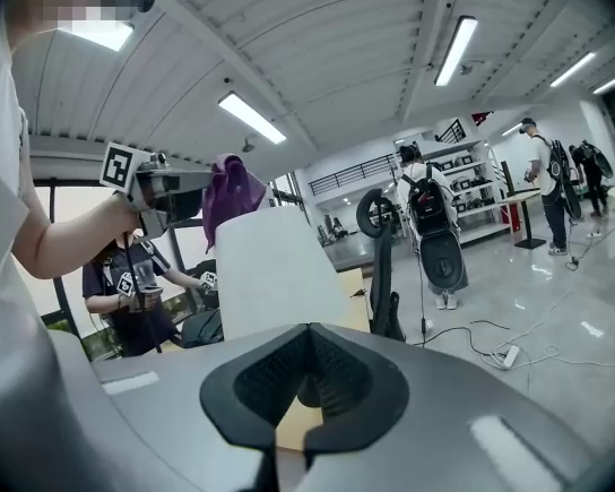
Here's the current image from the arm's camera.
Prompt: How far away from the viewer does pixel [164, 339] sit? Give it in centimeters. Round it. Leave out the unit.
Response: 68

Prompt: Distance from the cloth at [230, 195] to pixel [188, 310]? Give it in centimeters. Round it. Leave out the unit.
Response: 301

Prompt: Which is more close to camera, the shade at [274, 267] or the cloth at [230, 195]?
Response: shade

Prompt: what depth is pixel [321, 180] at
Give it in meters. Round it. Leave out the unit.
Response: 5.27

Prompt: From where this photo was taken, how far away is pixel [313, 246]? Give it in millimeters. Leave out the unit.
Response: 231

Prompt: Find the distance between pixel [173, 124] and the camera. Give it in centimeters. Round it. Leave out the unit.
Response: 154

